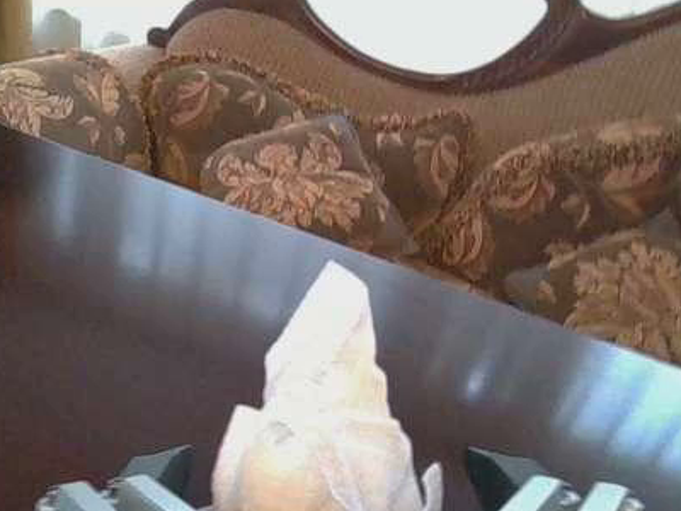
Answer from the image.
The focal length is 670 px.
As the crow flies, the surface at [94, 36] to the surface at [620, 305] is 2.0 m.
In this image, the depth of the surface at [368, 63] is roughly 1.5 m.
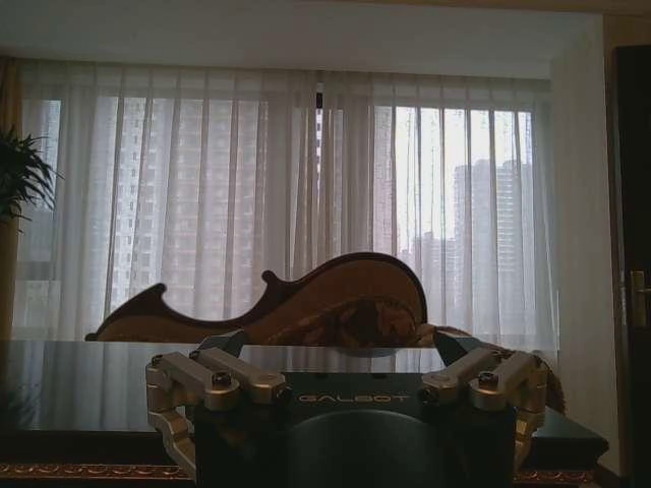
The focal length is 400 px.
As the crow flies, the tabletop seen at [61, 376] to the surface at [142, 69] is 2.7 m.
In this image, the depth of the surface at [343, 117] is roughly 2.7 m.
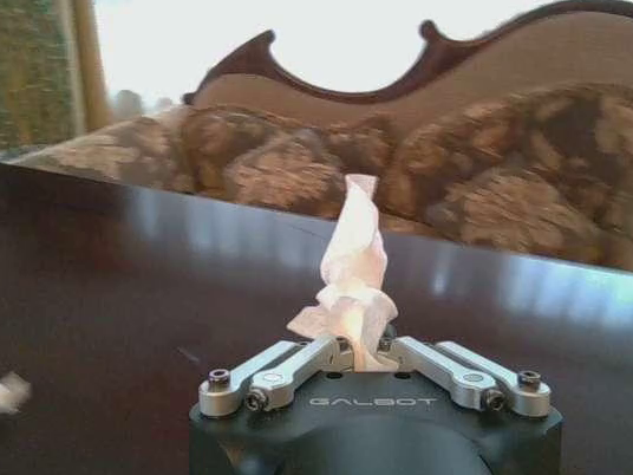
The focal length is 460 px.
As the crow flies, the tabletop seen at [104, 258] to the surface at [397, 112] is 1.3 m.
In this image, the depth of the tabletop seen at [104, 258] is roughly 0.4 m.
